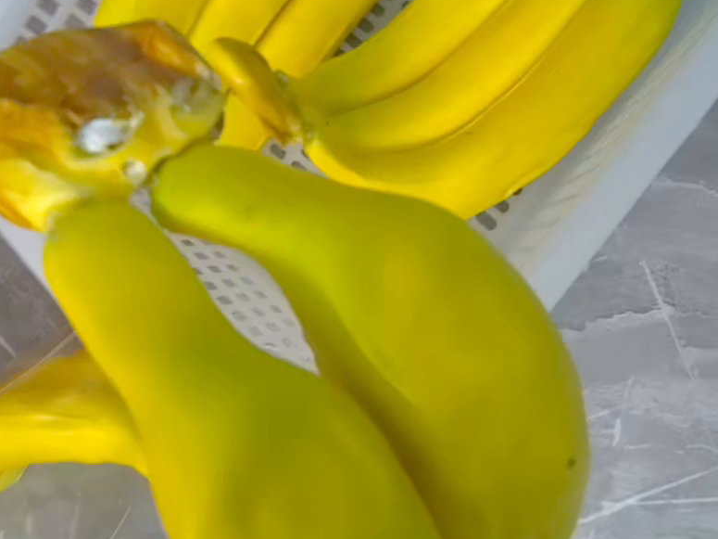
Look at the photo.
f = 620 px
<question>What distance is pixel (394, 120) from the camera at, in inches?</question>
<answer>Estimated at 10.3 inches.</answer>
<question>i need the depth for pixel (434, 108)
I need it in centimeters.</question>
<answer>Looks like 26.5 centimeters.</answer>
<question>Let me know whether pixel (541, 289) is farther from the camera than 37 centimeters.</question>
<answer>No.</answer>
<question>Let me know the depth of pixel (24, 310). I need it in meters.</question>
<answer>Around 0.389 meters.</answer>
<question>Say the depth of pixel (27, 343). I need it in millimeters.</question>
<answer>I'd say 385 millimeters.</answer>
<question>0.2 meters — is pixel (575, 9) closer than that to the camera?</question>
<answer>No.</answer>
